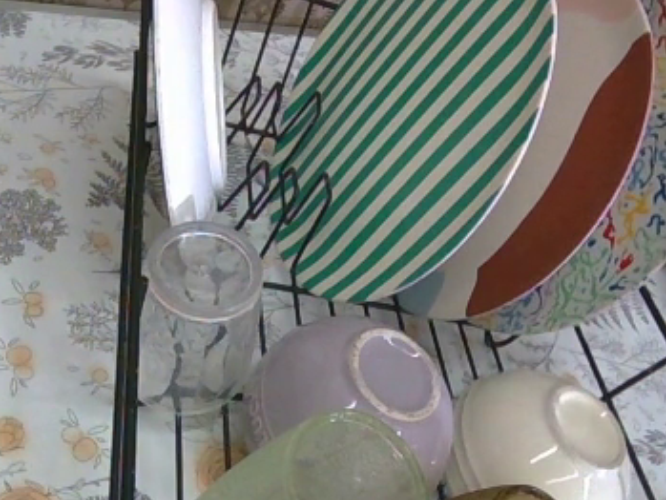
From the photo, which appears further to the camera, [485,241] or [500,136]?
[485,241]

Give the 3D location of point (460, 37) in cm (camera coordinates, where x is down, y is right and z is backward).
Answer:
(-12.2, 7.3, -41.9)

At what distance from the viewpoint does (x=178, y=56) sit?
34.6cm

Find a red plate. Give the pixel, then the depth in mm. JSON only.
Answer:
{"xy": [598, 176], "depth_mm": 397}

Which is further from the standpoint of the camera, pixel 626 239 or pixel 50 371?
pixel 626 239

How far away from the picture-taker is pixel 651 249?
1.476ft

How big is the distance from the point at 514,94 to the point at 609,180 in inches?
2.75

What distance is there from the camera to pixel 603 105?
410 millimetres

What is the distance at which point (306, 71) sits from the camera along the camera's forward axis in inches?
21.67

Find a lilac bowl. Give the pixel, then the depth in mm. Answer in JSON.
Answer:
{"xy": [348, 395], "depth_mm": 358}

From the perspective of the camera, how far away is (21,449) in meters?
0.360

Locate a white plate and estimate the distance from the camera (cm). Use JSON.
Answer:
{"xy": [182, 62], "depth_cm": 35.0}

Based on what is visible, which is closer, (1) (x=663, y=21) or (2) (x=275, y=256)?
(1) (x=663, y=21)

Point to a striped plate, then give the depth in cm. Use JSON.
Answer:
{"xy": [424, 109], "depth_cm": 42.4}

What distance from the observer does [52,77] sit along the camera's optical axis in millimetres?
528

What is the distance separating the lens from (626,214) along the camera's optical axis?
459 millimetres

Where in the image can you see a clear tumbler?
[199, 310]

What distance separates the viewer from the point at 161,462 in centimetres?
38.8

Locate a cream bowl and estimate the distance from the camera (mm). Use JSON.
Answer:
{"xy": [548, 453], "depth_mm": 401}

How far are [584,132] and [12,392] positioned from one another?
13.19 inches

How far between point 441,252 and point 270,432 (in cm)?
12.3

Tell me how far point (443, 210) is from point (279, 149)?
0.194 metres

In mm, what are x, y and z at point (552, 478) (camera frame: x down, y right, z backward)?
(117, 113, -397)
